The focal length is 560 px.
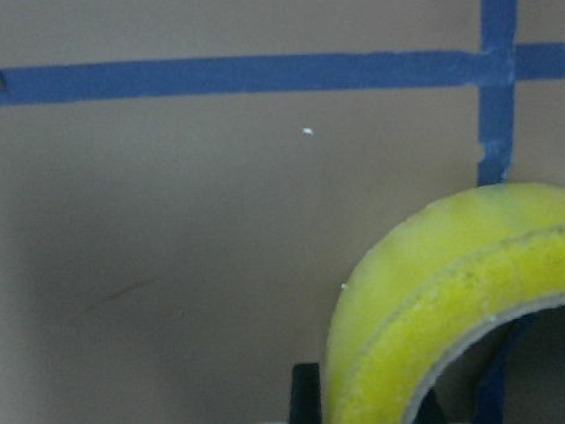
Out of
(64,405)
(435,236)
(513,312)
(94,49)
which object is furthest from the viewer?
(64,405)

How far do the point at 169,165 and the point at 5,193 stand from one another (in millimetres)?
50

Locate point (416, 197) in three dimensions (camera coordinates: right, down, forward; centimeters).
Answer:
(4.0, -0.4, 16.5)

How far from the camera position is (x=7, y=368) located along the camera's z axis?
184mm

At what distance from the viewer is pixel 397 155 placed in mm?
163

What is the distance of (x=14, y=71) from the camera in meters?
0.163

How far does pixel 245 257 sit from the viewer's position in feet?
0.565

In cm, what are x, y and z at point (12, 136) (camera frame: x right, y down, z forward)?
(-7.8, -2.2, 16.8)

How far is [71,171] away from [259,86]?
0.061 meters

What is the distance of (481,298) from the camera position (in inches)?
4.56

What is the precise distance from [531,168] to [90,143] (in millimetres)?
129

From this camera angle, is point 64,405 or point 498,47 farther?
point 64,405

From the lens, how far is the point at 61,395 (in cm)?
18.5

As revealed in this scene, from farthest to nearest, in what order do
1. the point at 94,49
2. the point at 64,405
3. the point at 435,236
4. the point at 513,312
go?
the point at 64,405
the point at 94,49
the point at 435,236
the point at 513,312

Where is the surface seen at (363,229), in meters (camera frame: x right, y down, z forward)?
(0.024, 0.005, 0.168)

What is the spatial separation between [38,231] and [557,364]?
165mm

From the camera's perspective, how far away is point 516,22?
0.502ft

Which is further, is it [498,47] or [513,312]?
[498,47]

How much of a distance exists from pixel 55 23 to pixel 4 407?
12.1 cm

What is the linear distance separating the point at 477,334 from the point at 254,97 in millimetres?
88

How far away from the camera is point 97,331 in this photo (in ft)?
0.590

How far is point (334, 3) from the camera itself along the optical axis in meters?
0.155

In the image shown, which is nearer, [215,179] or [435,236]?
[435,236]
